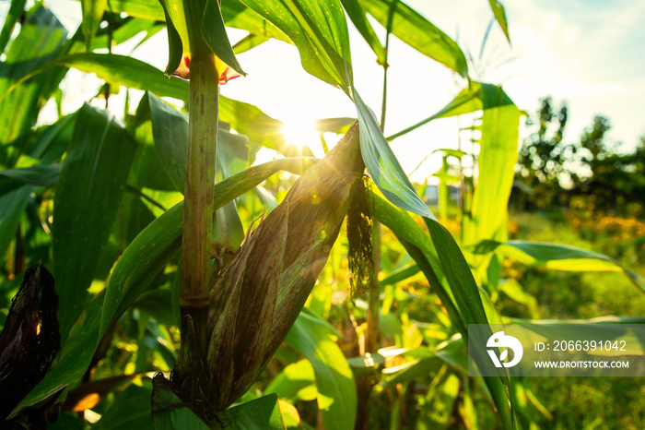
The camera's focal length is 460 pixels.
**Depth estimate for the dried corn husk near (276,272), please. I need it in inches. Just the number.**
13.5

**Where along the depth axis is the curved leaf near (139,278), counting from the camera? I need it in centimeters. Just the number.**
37.5

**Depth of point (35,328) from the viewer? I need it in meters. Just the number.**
0.392

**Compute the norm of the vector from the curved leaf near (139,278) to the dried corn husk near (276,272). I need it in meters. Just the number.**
0.120

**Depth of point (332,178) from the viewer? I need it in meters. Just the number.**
0.389

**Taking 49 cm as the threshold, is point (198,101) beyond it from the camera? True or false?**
False.

